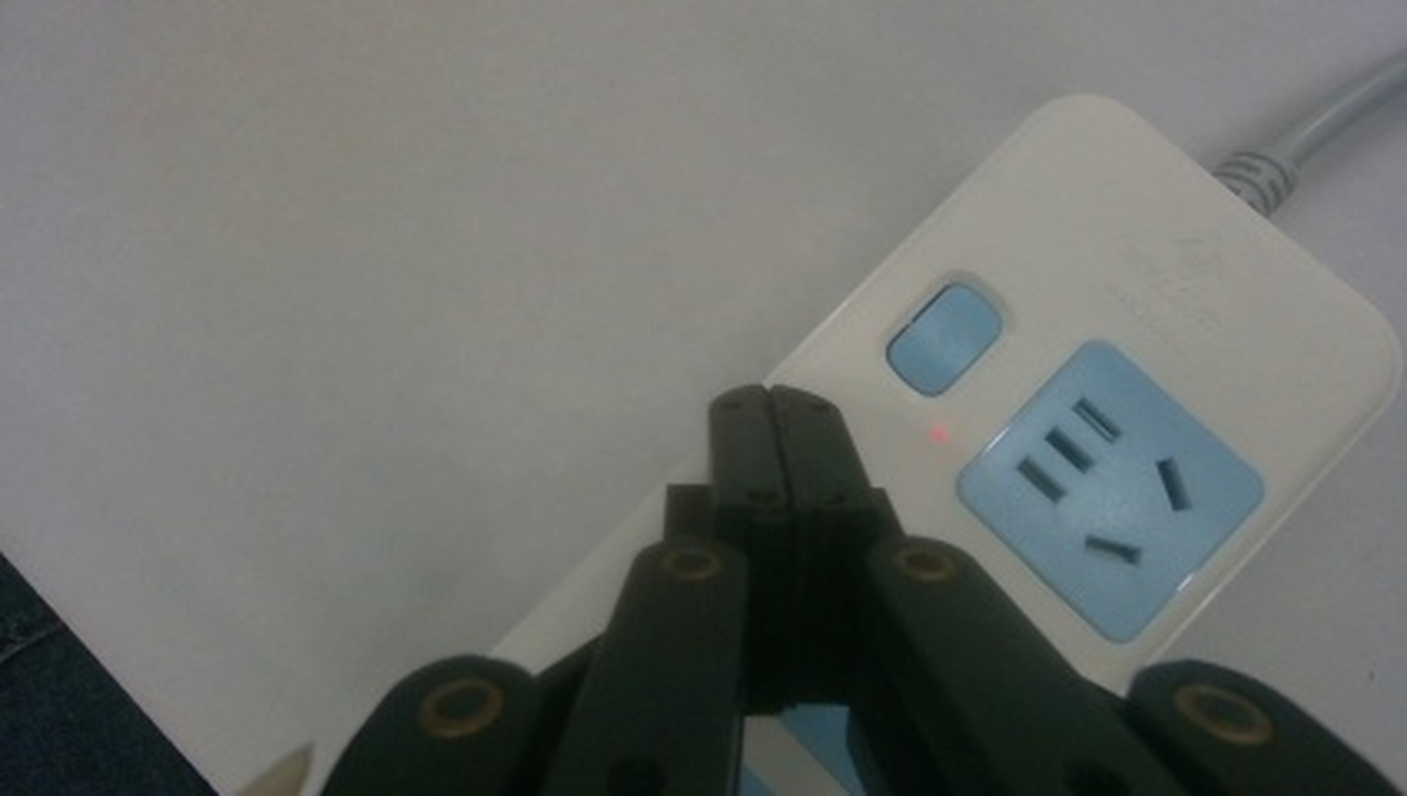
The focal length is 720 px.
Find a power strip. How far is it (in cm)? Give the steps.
Location: (1106, 373)
Endpoints: (927, 222), (1265, 536)
Size in the image = √((1265 - 927)² + (536 - 222)²) = 461 px
Actual size ≈ 6.9 cm
Depth = focal length · actual size / size in the image = 720 · 6.9 / 461 = 10.8 cm
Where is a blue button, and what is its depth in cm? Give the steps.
Location: (950, 333)
Endpoints: (905, 380), (987, 298)
Size in the image = √((987 - 905)² + (380 - 298)²) = 116 px
Actual size ≈ 1.9 cm
Depth = focal length · actual size / size in the image = 720 · 1.9 / 116 = 11.8 cm
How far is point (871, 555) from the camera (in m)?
0.07
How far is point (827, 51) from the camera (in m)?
0.15
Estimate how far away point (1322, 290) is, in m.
0.11
